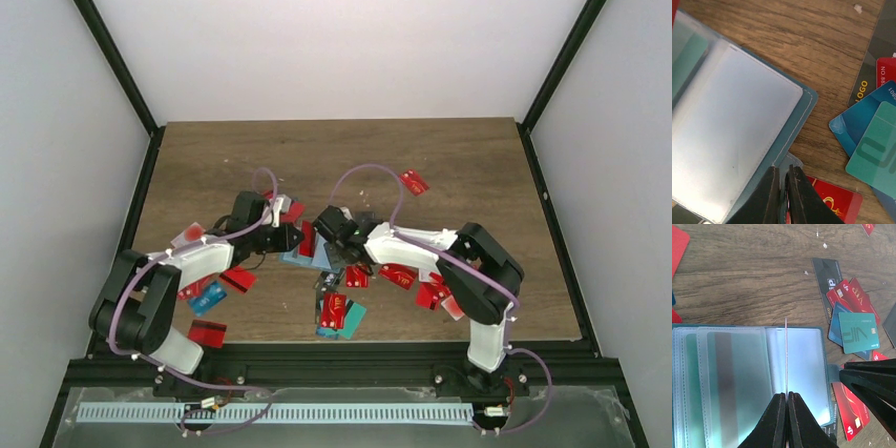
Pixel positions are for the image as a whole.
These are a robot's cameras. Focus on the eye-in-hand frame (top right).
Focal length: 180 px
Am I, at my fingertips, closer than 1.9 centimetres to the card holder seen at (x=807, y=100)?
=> nope
